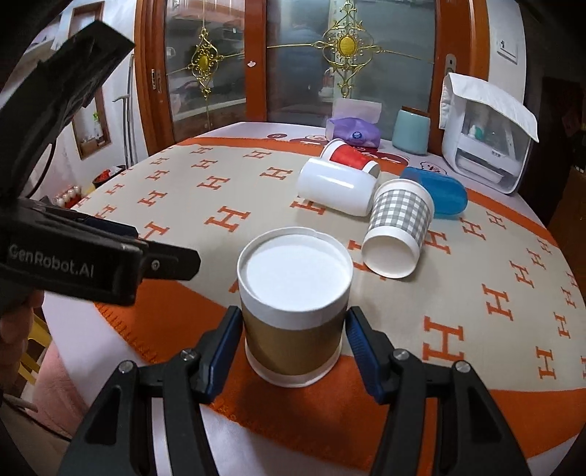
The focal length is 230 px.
Question: Let me know the depth of the brown paper cup @ <293, 315>. Give it in centimeters.
Answer: 8.8

Question: Of the spot at <136, 134> and the spot at <143, 333>, which sits deeper in the scene?
Answer: spot at <136, 134>

Question: Given the spot at <260, 424> and the spot at <422, 80>, return the one closer to the camera.
Answer: spot at <260, 424>

